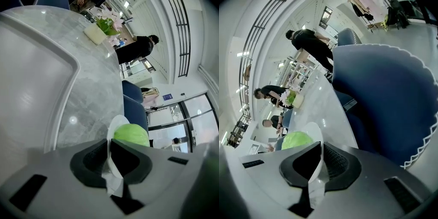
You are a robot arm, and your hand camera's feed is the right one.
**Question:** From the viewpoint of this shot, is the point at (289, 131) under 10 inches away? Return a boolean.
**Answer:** False

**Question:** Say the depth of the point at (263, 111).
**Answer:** ~404.2 centimeters

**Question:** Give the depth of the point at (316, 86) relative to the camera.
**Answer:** ~40.5 centimeters

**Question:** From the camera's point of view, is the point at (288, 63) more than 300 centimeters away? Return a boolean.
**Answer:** False

